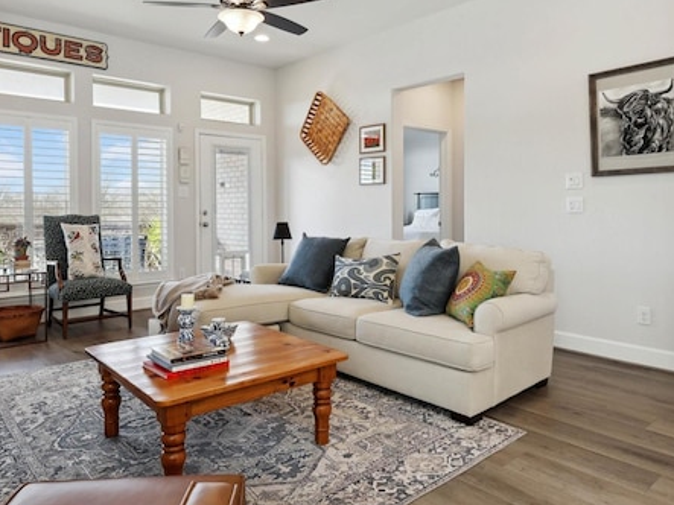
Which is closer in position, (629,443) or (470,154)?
(629,443)

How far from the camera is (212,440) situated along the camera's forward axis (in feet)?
8.20

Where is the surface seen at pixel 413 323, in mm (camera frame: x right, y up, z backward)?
(421, -387, -2921)

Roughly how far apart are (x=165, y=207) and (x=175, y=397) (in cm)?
420

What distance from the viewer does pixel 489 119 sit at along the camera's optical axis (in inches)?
175

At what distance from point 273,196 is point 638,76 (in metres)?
4.39

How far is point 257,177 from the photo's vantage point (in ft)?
21.8

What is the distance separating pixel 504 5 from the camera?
13.9 feet

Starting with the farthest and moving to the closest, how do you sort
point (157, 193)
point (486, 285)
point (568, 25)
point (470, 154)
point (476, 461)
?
point (157, 193) → point (470, 154) → point (568, 25) → point (486, 285) → point (476, 461)

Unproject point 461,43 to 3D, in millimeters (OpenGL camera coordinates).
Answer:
(1135, 1911, -4595)

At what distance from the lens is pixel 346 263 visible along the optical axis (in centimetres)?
383

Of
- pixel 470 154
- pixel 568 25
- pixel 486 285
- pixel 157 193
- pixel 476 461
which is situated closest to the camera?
pixel 476 461

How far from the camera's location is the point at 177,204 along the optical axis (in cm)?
590

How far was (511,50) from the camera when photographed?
13.9 feet

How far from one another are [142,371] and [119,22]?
4.05 metres

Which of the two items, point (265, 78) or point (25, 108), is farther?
point (265, 78)

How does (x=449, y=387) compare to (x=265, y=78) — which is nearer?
(x=449, y=387)

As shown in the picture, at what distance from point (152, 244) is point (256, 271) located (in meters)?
1.97

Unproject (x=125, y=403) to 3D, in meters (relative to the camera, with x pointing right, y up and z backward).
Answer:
(-1.19, -0.84, -2.95)

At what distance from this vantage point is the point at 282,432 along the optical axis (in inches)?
102

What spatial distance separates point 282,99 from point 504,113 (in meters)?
3.24

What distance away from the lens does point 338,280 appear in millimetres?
3775

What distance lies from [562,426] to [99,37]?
17.8ft
